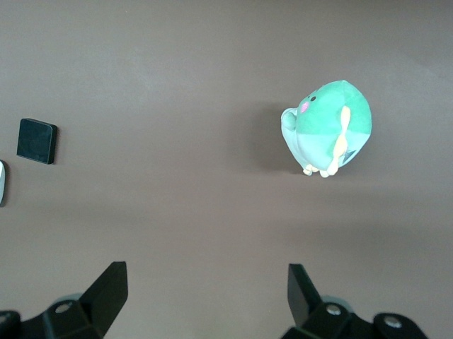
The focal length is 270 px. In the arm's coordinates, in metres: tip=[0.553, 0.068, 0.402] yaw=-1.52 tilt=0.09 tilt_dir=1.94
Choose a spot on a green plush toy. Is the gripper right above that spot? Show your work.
Green plush toy: pixel (326, 131)
Where the gripper would land: (238, 171)
Offset right in the picture ≈ 0.124 m
Offset up in the picture ≈ 0.082 m
Picture right, in the arm's axes = (cos(yaw), sin(yaw)) = (cos(-1.52), sin(-1.52)) = (0.051, -0.999)
Picture up, in the arm's axes = (-sin(yaw), cos(yaw)) = (0.999, 0.051)
Move = offset right · picture right + offset up · picture up = 0.124 · (0.051, -0.999) + 0.082 · (0.999, 0.051) = (0.088, -0.120) m
New position = tip + move = (0.553, 0.068) + (0.088, -0.120) = (0.641, -0.052) m
Length of the move = √(0.088² + (-0.120)²) = 0.149 m
Lined up (within 0.02 m)? 0.149 ≥ 0.02, so no
